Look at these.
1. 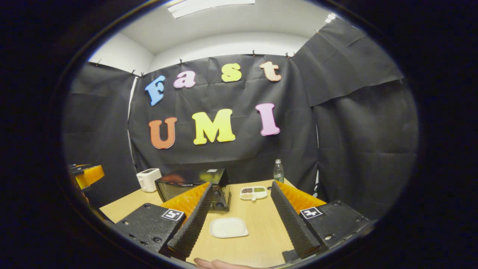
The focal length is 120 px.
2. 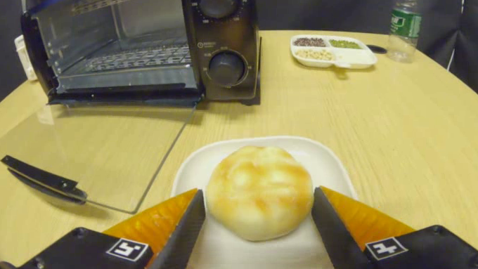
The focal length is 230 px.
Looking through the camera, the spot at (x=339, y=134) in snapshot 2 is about 23.1 cm away.
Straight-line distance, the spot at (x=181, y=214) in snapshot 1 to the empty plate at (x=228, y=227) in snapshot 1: 45.8 cm.
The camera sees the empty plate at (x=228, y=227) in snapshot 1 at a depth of 35.6 cm.
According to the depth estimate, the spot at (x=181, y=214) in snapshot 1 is 6.5 cm from the camera.
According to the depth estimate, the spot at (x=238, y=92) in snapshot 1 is 102.6 cm from the camera.
